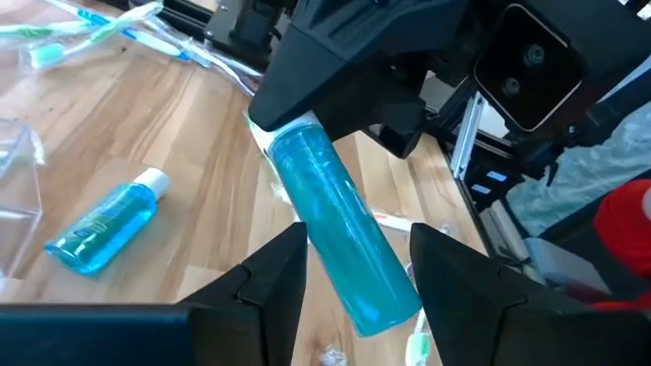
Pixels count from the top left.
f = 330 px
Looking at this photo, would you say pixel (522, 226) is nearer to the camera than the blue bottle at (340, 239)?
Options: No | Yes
No

